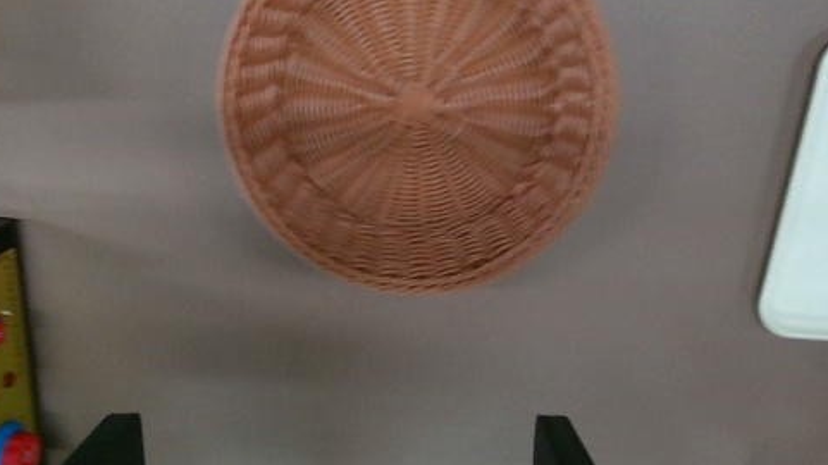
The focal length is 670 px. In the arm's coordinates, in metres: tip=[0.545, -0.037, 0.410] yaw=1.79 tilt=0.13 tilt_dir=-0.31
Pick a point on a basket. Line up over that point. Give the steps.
Basket: pixel (420, 86)
Where the gripper would land: (408, 140)
Offset right in the picture ~ 0.011 m
Offset up in the picture ~ 0.044 m
Picture right, in the arm's axes = (cos(yaw), sin(yaw)) = (cos(1.79), sin(1.79)) = (-0.217, 0.976)
Picture up, in the arm's axes = (-sin(yaw), cos(yaw)) = (-0.976, -0.217)
Move = offset right * picture right + offset up * picture up = 0.011 * (-0.217, 0.976) + 0.044 * (-0.976, -0.217) = (-0.045, 0.001) m
Goal = tip + move = (0.545, -0.037) + (-0.045, 0.001) = (0.500, -0.036) m
Distance to move = sqrt((-0.045)**2 + 0.001**2) = 0.045 m
Lined up before the move (within 0.02 m)? 0.045 >= 0.02, so no
